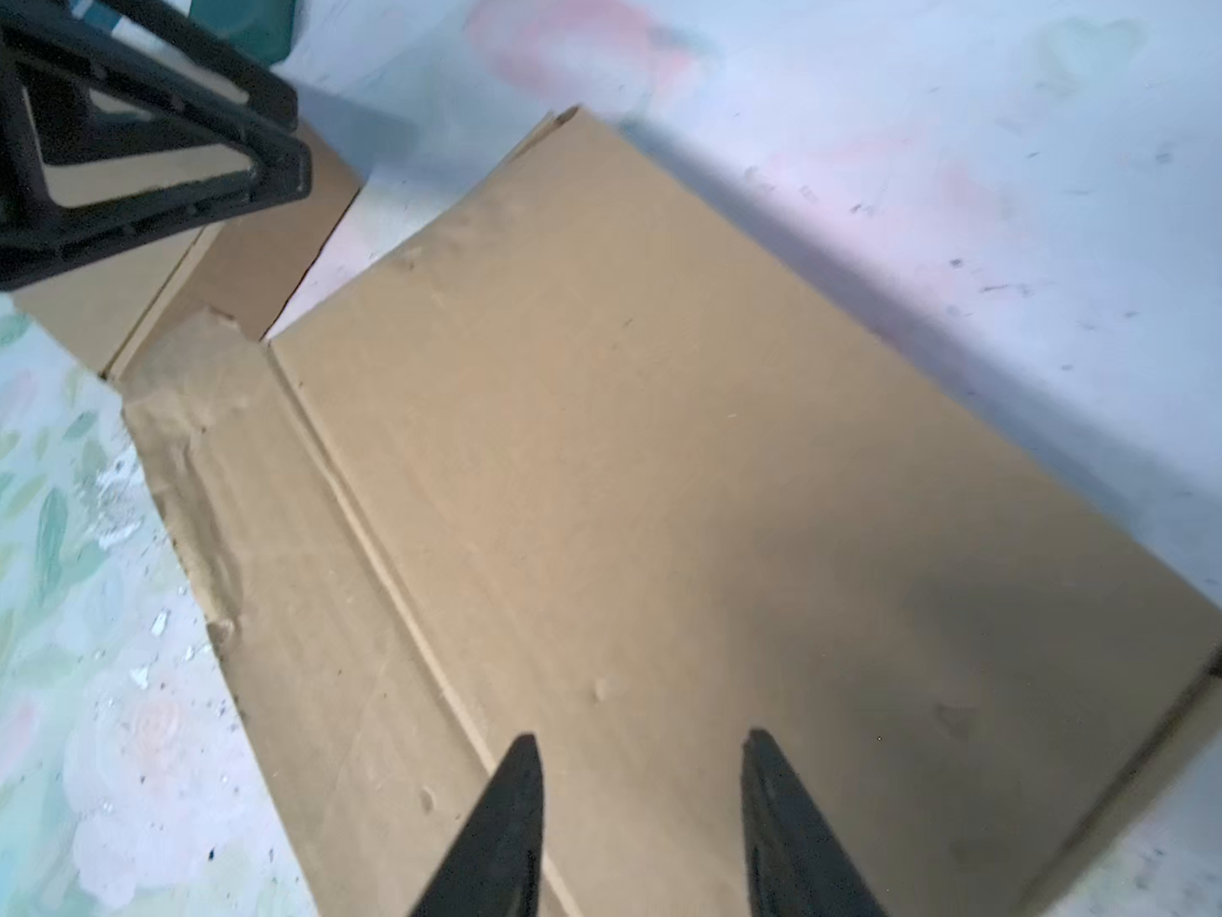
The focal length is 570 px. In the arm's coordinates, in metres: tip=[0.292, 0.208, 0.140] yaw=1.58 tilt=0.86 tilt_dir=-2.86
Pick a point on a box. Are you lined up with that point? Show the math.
Box: at (577, 495)
Going straight down, the gripper lands at: (695, 724)
Offset right in the picture: about -0.034 m
Offset up in the picture: about 0.059 m
Picture right, in the arm's axes = (cos(yaw), sin(yaw)) = (cos(1.58), sin(1.58)) = (-0.009, 1.000)
Picture up, in the arm's axes = (-sin(yaw), cos(yaw)) = (-1.000, -0.009)
Move = offset right * picture right + offset up * picture up = -0.034 * (-0.009, 1.000) + 0.059 * (-1.000, -0.009) = (-0.059, -0.035) m
New position = tip + move = (0.292, 0.208) + (-0.059, -0.035) = (0.233, 0.173) m
Length of the move = sqrt((-0.059)^2 + (-0.035)^2) = 0.069 m
Lined up (within 0.02 m)? 0.069 >= 0.02, so no
